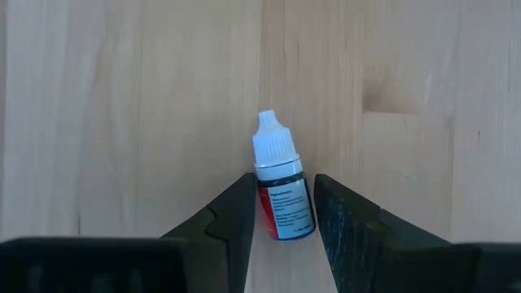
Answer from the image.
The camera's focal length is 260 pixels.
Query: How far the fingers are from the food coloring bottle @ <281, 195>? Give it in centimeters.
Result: 1.7 cm.
